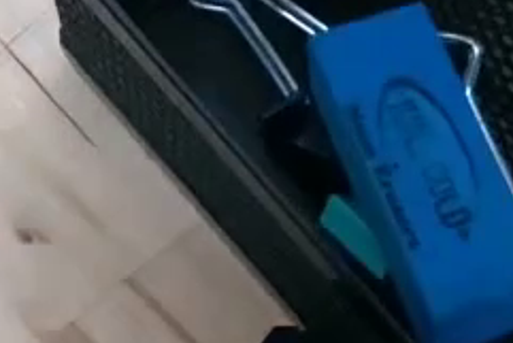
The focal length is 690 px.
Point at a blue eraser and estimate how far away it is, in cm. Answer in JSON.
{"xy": [435, 194], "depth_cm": 11.0}
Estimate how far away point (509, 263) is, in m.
0.109
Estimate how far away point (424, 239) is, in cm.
10.8
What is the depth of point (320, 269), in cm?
9.7
